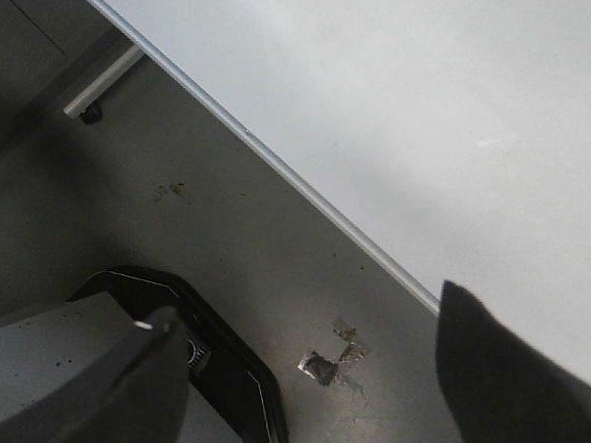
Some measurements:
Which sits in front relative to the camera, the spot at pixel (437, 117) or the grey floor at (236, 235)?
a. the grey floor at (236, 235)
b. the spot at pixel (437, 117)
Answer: b.
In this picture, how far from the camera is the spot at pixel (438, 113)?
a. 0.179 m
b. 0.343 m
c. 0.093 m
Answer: b.
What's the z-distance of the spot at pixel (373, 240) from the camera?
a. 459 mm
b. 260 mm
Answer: a.
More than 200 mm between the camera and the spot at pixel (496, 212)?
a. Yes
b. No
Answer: a.
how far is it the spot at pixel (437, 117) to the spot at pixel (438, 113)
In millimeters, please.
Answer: 3 mm
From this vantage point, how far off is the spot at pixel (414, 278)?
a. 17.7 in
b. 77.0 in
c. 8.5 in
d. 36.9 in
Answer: a.
